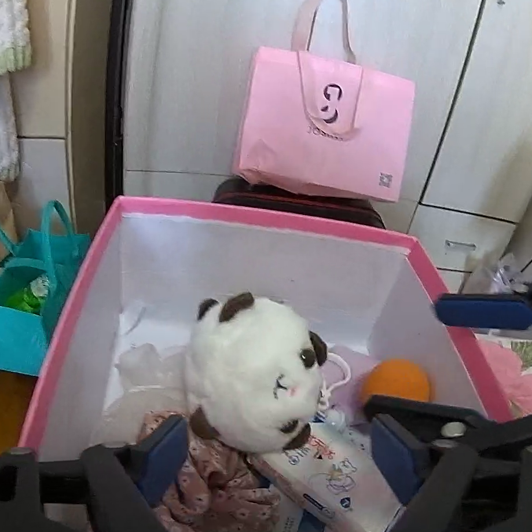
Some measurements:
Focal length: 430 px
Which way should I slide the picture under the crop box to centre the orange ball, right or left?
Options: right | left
left
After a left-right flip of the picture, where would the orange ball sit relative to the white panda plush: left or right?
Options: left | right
left
